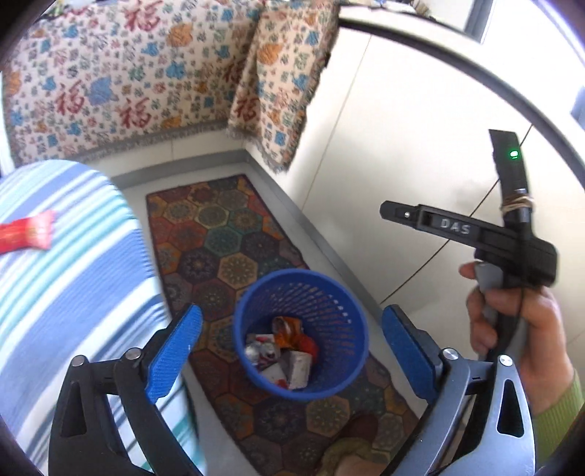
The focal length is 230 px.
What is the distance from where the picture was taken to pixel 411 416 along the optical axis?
479 millimetres

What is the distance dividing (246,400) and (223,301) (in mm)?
284

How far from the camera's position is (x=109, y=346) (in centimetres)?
10.9

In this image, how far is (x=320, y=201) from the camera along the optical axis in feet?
2.234

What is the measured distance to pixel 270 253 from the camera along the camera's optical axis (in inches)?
30.03

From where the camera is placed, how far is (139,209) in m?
0.724

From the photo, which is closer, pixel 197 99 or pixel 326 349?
pixel 326 349

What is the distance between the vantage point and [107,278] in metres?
0.139

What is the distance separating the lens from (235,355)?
0.520 m

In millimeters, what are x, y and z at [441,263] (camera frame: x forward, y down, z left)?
(412, 46, -334)

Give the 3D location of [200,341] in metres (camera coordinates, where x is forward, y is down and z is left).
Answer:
(0.520, 0.261, 0.236)

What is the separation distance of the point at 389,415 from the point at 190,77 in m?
1.258

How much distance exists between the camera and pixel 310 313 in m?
0.532

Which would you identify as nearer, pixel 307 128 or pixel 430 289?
pixel 430 289

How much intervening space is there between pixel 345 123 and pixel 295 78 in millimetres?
213

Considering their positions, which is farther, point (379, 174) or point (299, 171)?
point (299, 171)

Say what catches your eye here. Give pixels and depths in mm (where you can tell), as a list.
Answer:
- striped cloth (73,286)
- rug (227,234): 764 mm

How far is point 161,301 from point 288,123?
64.0 centimetres
